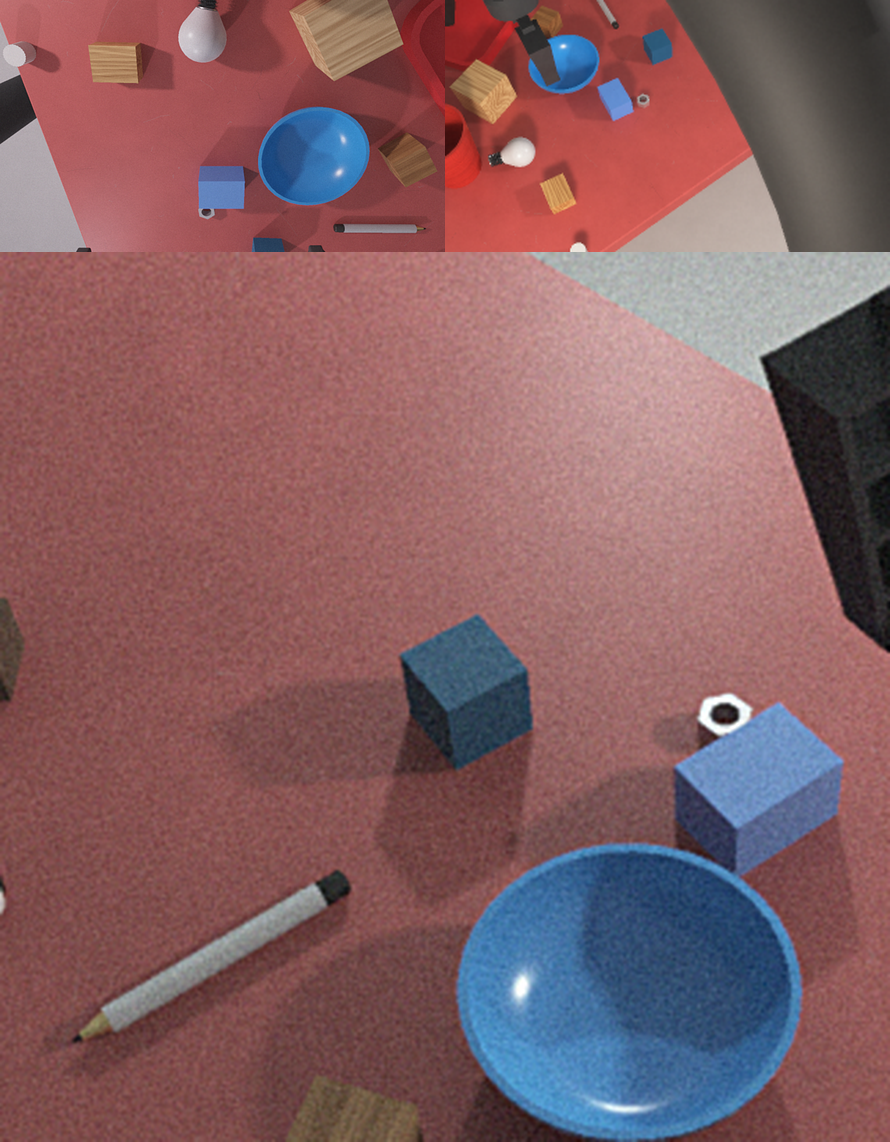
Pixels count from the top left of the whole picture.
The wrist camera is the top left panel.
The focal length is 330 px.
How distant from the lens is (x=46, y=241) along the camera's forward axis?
1156 mm

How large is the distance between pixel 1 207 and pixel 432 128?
125.5 centimetres

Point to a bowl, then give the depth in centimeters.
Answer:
[313,155], 32.1 centimeters

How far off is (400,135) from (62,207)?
1089mm

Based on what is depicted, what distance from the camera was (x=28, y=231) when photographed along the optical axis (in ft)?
3.735

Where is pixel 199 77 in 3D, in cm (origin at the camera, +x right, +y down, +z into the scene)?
(-2.1, -4.3, 29.4)

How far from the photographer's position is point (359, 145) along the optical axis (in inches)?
11.70

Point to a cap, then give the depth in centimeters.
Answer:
(19,54), 26.8 centimeters

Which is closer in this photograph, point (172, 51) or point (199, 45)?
point (199, 45)

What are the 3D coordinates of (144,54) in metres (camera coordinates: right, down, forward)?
(-0.068, -0.062, 0.285)

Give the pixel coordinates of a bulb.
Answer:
(203, 33)

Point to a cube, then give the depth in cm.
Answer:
(345, 33), 22.8 cm

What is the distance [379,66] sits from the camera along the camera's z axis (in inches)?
11.44

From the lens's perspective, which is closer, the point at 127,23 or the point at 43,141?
the point at 127,23

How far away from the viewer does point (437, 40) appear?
27.9 cm

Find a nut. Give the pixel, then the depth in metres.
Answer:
[206,213], 0.347 metres

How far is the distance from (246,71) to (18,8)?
195 mm

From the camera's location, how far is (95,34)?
10.95 inches

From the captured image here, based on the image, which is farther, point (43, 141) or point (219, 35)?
point (43, 141)

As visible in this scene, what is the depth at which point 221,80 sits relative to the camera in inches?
11.60

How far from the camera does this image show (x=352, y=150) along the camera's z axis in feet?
1.005

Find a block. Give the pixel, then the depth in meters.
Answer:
(221, 187), 0.306 meters

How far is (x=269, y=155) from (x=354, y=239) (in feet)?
0.503
